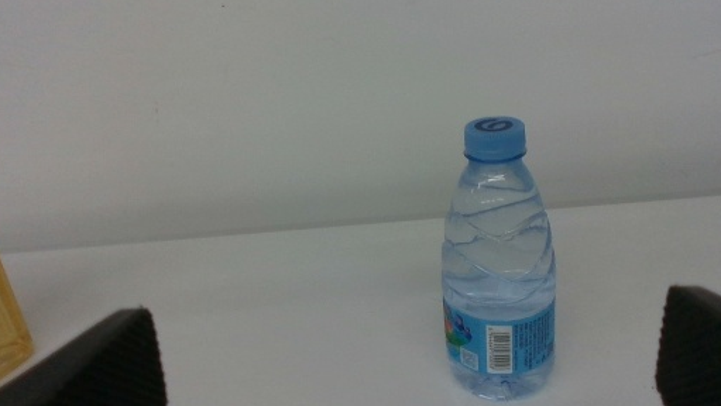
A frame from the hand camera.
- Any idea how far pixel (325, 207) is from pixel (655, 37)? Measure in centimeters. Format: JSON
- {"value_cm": 35.4}
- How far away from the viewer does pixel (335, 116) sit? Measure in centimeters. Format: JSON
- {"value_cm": 61.8}
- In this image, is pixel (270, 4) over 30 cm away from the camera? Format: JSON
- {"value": true}
